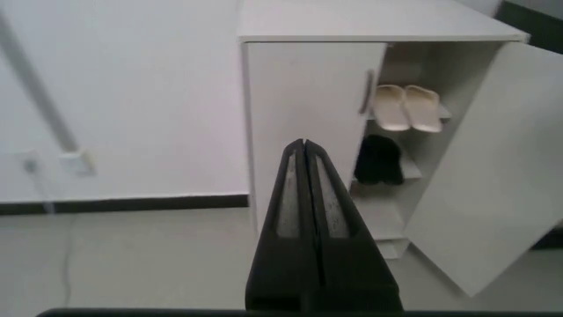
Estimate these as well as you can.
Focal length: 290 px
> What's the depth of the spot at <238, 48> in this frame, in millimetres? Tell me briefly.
In camera coordinates, the spot at <238, 48> has a depth of 475 millimetres.
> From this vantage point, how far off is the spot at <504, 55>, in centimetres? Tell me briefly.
Relative to the camera, the spot at <504, 55> sits at a depth of 54.7 centimetres.
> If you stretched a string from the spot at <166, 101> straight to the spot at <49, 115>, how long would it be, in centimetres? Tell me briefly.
The distance from the spot at <166, 101> to the spot at <49, 115> is 35.4 centimetres.
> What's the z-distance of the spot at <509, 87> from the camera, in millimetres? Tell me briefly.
The spot at <509, 87> sits 560 millimetres from the camera.
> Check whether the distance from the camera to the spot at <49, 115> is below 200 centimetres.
Yes
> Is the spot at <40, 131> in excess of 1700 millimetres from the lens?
No
